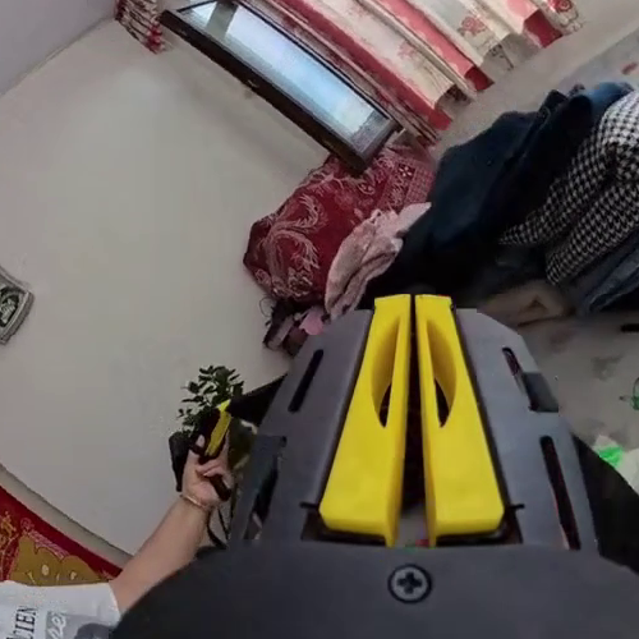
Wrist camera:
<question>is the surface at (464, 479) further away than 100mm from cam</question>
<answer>no</answer>
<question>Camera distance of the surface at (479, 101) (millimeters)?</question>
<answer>roughly 1397mm</answer>
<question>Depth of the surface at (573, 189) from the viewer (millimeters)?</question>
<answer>roughly 359mm</answer>
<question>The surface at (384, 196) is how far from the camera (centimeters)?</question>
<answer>roughly 171.6cm</answer>
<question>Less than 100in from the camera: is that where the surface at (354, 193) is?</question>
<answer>yes</answer>
